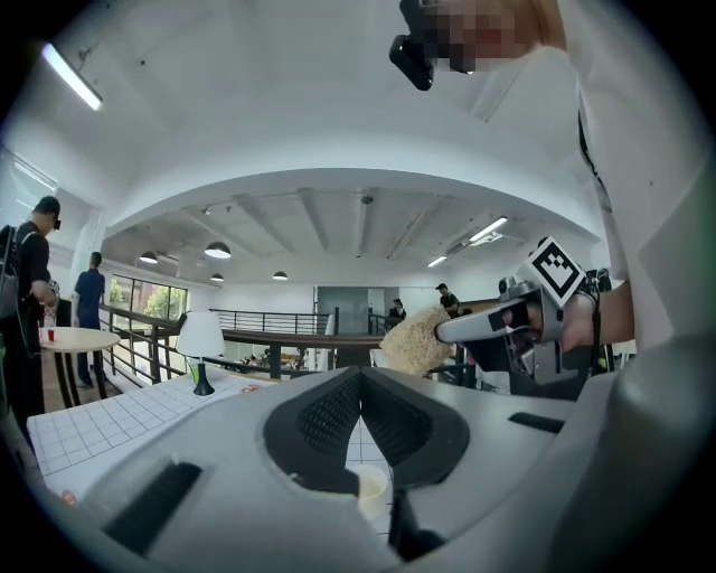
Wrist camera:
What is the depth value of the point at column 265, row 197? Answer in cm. 334.6 cm
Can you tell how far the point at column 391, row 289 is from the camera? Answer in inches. 254.4 in
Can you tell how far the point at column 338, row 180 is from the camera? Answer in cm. 122.5 cm
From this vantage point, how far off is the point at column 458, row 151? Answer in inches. 46.6 in
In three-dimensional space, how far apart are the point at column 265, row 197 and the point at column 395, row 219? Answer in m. 3.286 m
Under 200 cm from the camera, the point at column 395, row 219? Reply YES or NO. NO
